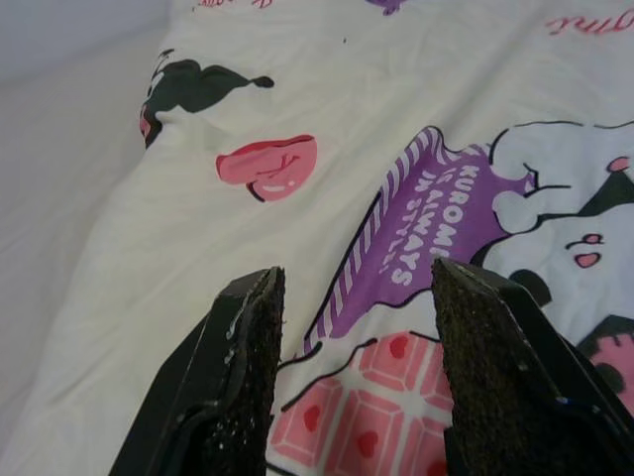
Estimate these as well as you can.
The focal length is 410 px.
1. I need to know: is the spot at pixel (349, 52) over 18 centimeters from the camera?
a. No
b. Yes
b. Yes
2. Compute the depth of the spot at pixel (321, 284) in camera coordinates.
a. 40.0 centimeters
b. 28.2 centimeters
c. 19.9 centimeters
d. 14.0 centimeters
c. 19.9 centimeters
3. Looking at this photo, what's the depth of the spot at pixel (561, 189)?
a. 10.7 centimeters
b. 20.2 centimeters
b. 20.2 centimeters
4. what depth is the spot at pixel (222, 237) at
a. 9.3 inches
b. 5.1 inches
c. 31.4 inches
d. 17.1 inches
a. 9.3 inches
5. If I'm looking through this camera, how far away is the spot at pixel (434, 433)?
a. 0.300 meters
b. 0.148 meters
b. 0.148 meters
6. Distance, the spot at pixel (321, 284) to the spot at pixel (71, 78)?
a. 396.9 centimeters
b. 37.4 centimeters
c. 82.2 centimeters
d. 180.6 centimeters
c. 82.2 centimeters
